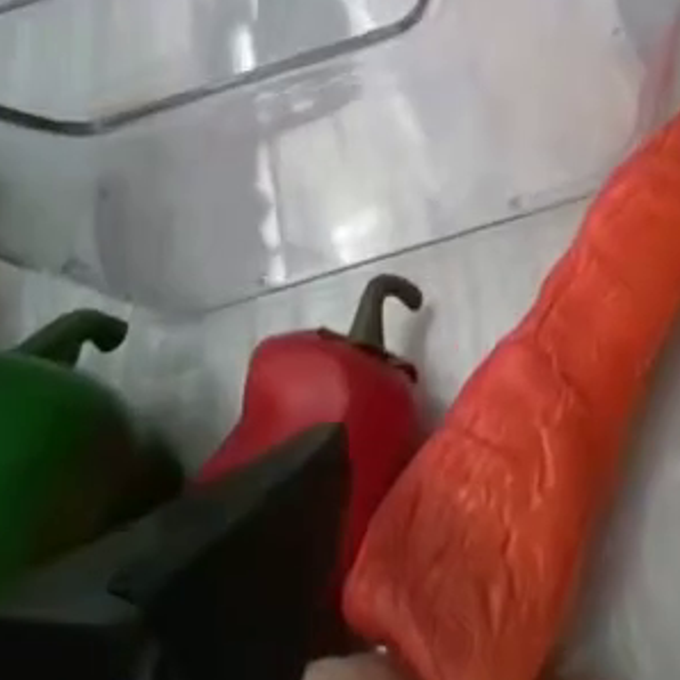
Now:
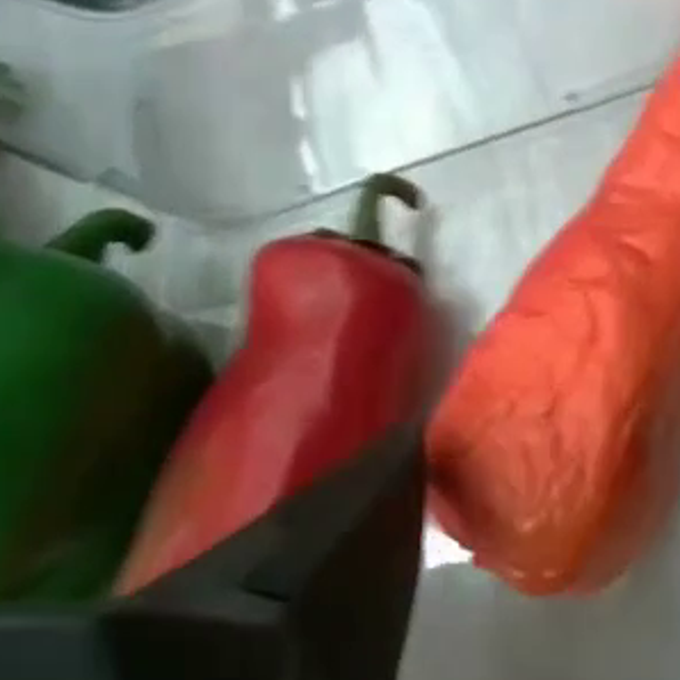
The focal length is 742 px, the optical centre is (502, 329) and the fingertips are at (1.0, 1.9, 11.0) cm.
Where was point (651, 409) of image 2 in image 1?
[582, 517]
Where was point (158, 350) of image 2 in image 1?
[131, 454]
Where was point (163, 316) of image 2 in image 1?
[137, 419]
